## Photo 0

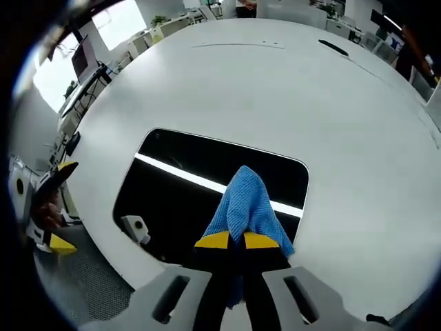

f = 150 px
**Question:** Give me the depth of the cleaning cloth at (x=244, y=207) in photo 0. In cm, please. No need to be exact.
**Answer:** ~10 cm.

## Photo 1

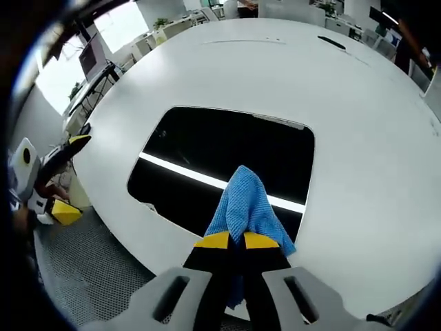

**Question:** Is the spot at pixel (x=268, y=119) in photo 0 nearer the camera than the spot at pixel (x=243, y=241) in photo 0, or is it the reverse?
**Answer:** The spot at pixel (x=243, y=241) in photo 0.

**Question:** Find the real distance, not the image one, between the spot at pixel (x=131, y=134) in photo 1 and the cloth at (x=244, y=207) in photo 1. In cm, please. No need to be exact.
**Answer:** ~25 cm.

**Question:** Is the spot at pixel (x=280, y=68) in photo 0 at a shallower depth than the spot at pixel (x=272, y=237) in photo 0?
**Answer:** No.

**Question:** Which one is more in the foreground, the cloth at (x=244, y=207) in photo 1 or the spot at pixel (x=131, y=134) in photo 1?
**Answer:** The cloth at (x=244, y=207) in photo 1.

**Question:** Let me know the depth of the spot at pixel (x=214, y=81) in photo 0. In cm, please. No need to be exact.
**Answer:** ~23 cm.

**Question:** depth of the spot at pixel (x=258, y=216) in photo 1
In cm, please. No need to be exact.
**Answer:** ~10 cm.

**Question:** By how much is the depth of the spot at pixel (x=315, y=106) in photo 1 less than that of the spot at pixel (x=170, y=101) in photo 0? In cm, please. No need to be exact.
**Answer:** 5 cm.

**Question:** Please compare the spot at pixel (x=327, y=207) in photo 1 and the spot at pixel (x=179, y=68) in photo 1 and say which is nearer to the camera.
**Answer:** The spot at pixel (x=327, y=207) in photo 1.

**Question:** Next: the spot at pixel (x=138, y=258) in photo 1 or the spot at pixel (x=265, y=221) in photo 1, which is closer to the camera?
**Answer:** The spot at pixel (x=265, y=221) in photo 1.

